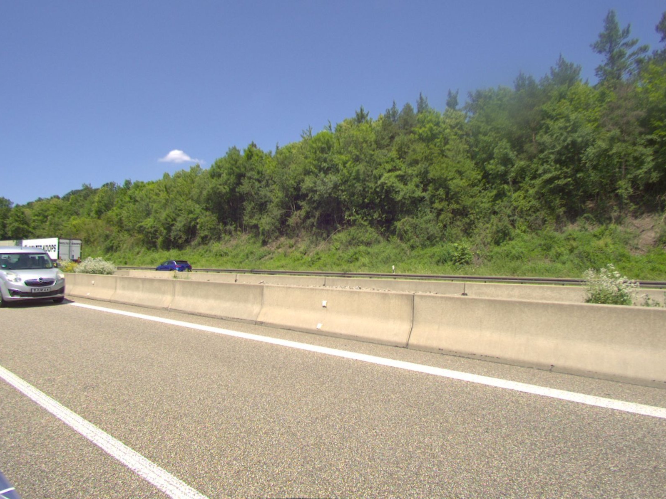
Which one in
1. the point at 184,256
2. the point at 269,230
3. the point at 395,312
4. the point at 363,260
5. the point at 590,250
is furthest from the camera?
the point at 184,256

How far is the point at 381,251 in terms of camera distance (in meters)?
38.3

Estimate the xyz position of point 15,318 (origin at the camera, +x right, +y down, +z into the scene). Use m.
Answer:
(-7.90, 1.67, 9.78)

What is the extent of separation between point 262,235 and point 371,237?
15490 mm

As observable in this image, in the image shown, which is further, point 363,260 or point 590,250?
point 363,260

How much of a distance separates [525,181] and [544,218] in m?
3.83

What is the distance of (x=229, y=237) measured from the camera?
189 ft

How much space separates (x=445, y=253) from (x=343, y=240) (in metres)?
12.2

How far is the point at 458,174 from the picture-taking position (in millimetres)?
39017

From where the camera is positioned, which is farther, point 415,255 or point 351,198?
point 351,198

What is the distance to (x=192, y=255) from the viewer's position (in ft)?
185

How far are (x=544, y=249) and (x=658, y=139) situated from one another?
11.2 m

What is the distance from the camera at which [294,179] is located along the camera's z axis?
4875 cm

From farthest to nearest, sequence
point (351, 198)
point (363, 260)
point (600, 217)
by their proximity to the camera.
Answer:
point (351, 198) > point (363, 260) > point (600, 217)

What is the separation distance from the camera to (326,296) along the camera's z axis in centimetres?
773

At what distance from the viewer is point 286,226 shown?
46.5 m

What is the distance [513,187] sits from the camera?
35840 millimetres

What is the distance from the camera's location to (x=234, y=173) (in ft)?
176

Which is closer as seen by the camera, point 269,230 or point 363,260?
point 363,260

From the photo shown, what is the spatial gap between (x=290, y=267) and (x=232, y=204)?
20801 mm

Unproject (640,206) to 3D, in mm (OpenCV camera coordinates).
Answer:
(21580, -2995, 30991)

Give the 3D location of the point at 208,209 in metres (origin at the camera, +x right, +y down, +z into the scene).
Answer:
(-17.27, -5.42, 56.33)

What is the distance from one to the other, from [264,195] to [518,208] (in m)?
28.8
